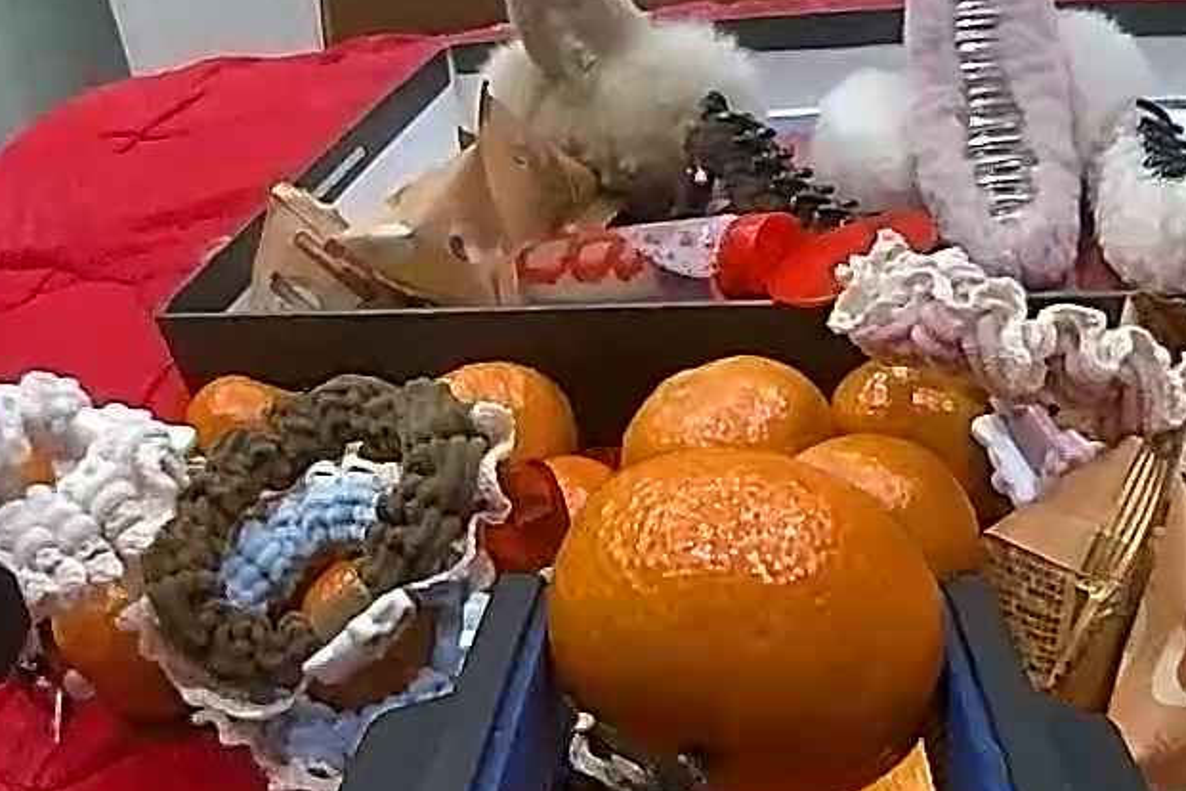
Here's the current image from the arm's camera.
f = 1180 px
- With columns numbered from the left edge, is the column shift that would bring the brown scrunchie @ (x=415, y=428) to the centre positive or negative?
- positive
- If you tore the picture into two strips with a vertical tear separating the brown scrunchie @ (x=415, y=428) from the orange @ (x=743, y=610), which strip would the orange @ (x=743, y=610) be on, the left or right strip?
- right
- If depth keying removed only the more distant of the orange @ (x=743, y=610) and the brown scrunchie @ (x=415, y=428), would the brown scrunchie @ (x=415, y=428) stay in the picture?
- no
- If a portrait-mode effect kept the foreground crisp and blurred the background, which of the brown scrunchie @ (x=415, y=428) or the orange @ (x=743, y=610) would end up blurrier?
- the brown scrunchie
